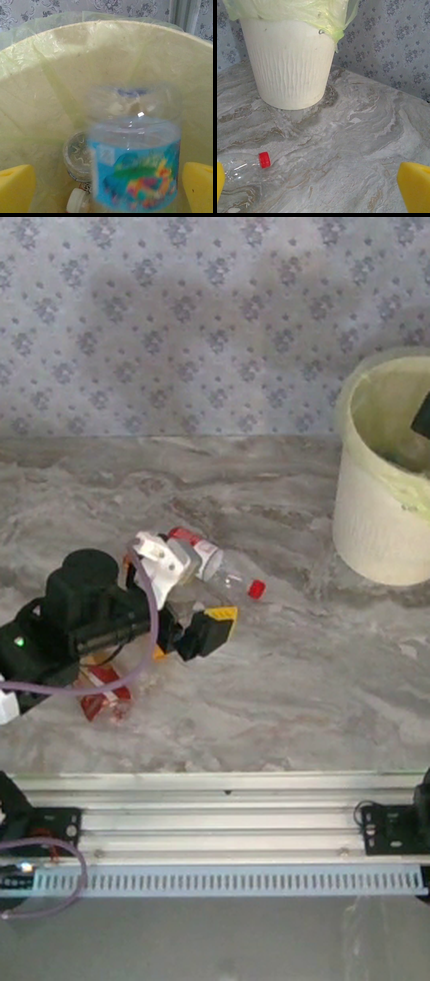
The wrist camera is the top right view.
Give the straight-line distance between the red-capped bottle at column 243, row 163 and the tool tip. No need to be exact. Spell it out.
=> thirty-four centimetres
